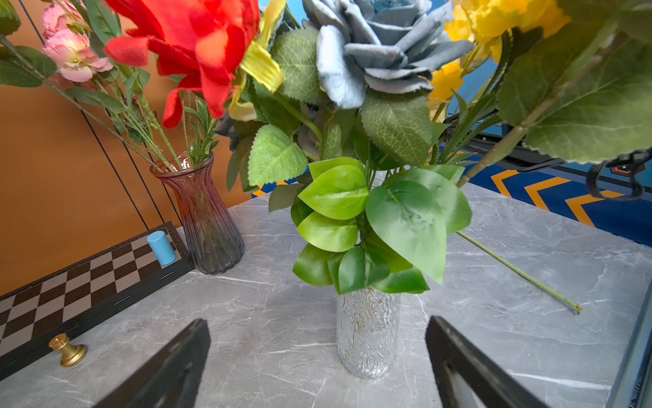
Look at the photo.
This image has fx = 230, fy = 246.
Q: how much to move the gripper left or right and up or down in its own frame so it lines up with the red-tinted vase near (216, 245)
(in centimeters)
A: 19.9 centimeters left and 18.5 centimeters down
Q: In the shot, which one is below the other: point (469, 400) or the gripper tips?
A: point (469, 400)
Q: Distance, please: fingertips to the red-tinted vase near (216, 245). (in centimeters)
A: 40.1 centimeters
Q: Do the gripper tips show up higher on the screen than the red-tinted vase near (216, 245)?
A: no
